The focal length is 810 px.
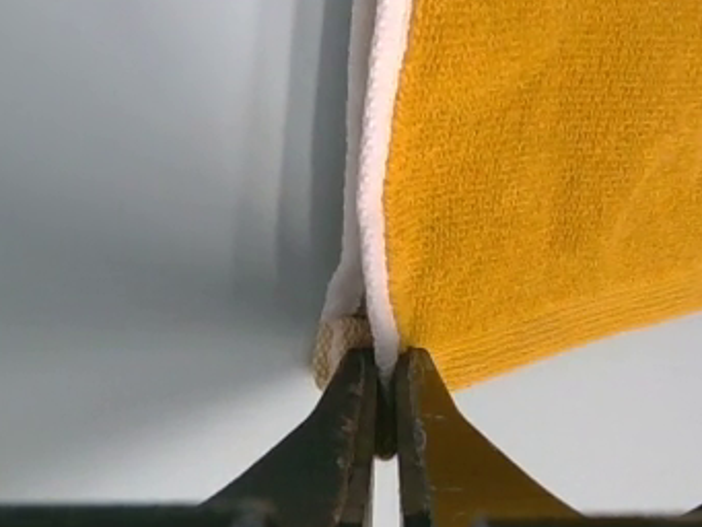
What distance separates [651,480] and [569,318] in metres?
0.121

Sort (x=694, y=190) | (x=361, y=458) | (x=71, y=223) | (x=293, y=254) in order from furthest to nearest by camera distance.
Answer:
(x=694, y=190), (x=293, y=254), (x=71, y=223), (x=361, y=458)

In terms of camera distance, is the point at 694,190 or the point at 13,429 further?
the point at 694,190

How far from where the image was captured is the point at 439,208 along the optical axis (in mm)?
147

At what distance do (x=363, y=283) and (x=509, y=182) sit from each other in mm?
36

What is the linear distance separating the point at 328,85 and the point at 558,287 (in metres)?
0.082

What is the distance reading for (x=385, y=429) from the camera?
0.102 m

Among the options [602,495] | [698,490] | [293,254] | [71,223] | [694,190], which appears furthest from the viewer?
[698,490]

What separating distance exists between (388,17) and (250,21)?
20 millimetres

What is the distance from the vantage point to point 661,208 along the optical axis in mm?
190

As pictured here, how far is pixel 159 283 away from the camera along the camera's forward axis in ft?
0.430

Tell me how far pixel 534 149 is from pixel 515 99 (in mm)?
13

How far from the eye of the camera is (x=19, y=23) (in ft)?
0.333

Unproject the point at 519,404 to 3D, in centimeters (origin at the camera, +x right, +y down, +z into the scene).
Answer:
(4.4, 3.7, 20.8)

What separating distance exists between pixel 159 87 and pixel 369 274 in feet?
0.156

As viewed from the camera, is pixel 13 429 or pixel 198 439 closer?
pixel 13 429

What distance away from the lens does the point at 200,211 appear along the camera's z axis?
0.422ft

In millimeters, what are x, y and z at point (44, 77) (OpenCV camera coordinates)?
(-40, -24, 106)

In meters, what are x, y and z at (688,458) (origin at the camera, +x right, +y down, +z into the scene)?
(0.126, 0.072, 0.290)

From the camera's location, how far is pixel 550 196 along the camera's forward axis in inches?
6.46

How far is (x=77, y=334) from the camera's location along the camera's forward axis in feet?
0.418

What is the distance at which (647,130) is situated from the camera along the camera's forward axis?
6.69 inches
